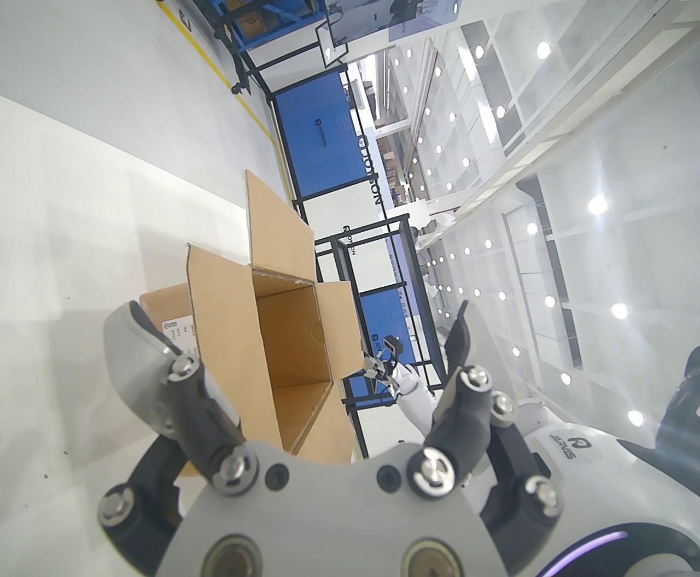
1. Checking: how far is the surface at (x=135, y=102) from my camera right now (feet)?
3.8 ft.
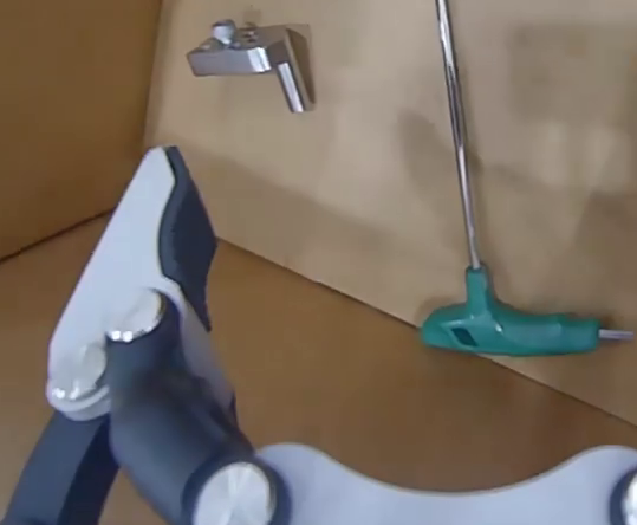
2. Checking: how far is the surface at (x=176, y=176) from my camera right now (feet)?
0.4 ft.
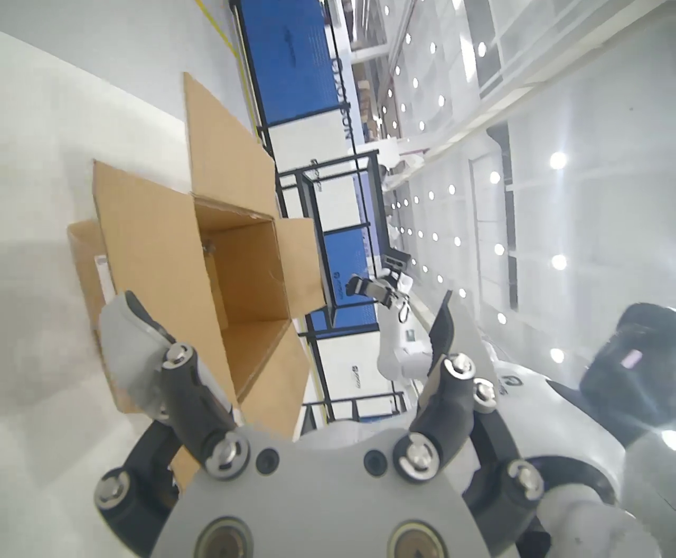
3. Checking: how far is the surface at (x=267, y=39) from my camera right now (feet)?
8.8 ft.
